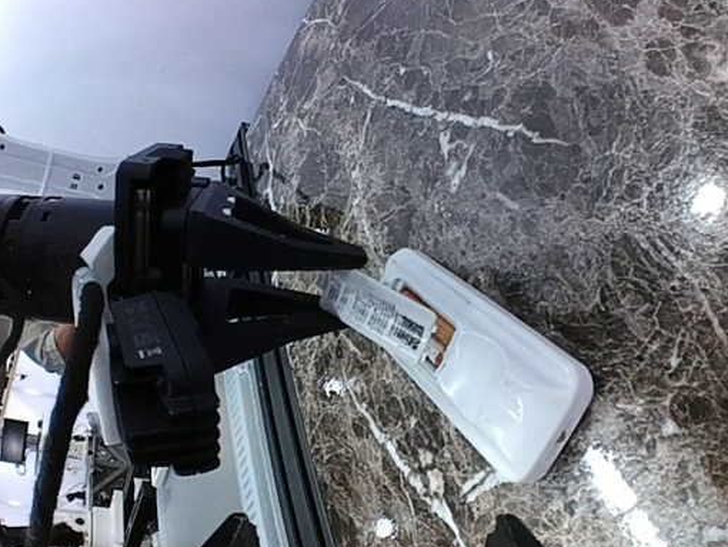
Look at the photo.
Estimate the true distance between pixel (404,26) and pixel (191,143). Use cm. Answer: approx. 48.7 cm
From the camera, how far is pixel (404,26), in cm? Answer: approx. 34.1 cm
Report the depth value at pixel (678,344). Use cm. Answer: approx. 13.0 cm
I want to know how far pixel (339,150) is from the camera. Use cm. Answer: approx. 38.5 cm
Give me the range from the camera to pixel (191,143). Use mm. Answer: approx. 723 mm
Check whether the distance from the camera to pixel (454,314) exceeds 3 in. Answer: yes
